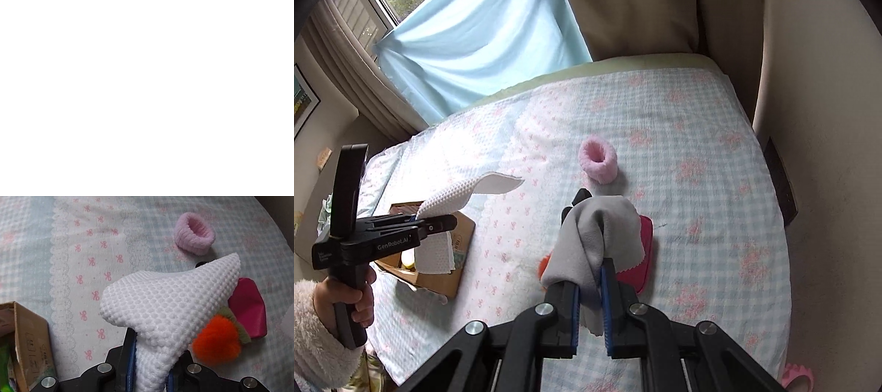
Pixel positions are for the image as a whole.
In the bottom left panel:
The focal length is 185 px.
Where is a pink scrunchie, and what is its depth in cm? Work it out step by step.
Location: (194, 235)
Opposite edges: (175, 224), (212, 244)
Size in pixels = √((212 − 175)² + (244 − 224)²) = 42 px
Physical size ≈ 7.1 cm
Distance = focal length × physical size ÷ size in pixels = 185 × 7.1 ÷ 42 = 31.3 cm
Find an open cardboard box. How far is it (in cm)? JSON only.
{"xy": [33, 331], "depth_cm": 19.5}
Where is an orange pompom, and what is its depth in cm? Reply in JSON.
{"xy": [218, 343], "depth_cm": 22.6}
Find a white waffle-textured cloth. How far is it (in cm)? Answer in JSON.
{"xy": [170, 310], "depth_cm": 8.8}
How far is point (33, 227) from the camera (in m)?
0.32
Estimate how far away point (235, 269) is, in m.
0.11
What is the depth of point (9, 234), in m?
0.30
